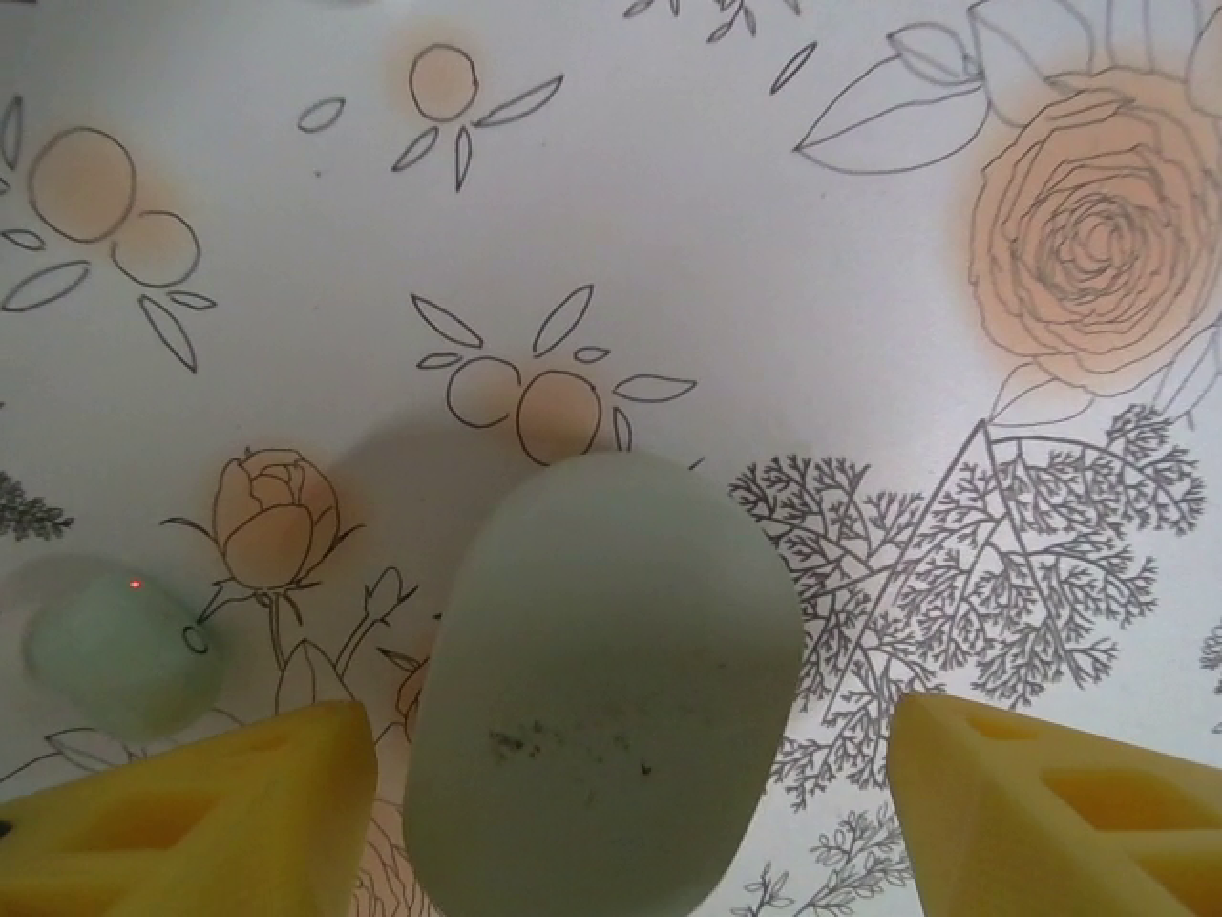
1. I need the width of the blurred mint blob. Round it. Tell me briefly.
The blurred mint blob measures 2 centimeters across.
